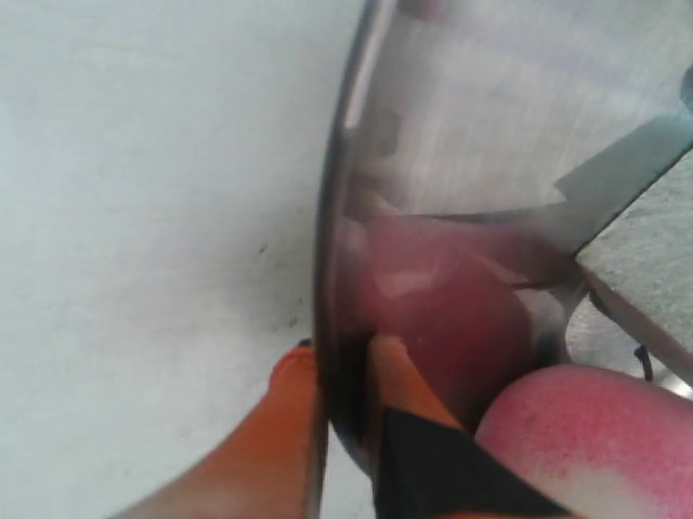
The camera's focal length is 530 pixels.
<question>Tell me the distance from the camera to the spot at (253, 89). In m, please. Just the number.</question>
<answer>0.161</answer>
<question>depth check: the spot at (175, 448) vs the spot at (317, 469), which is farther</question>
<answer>spot at (175, 448)</answer>
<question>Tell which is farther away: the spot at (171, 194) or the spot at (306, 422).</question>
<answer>spot at (171, 194)</answer>
